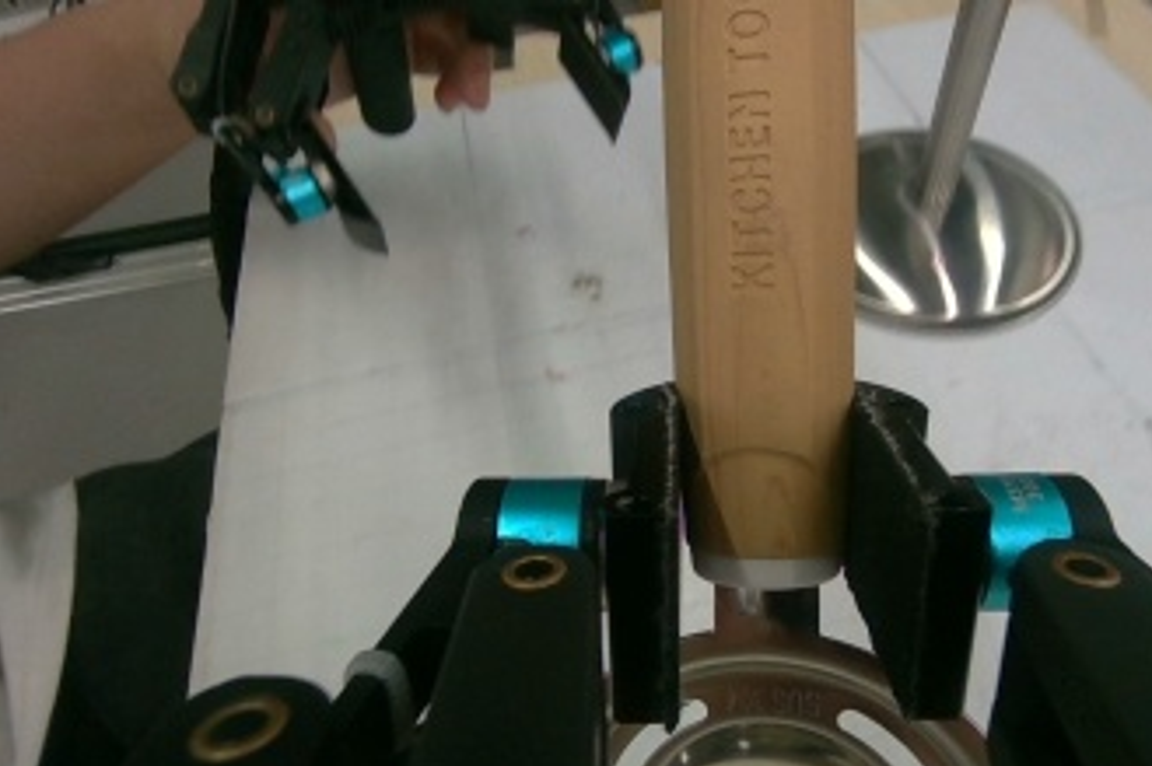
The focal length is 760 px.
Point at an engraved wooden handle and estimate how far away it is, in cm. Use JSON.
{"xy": [758, 54], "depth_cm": 8.7}
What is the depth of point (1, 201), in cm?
32.3
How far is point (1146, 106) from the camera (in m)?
0.43
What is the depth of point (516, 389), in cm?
32.9
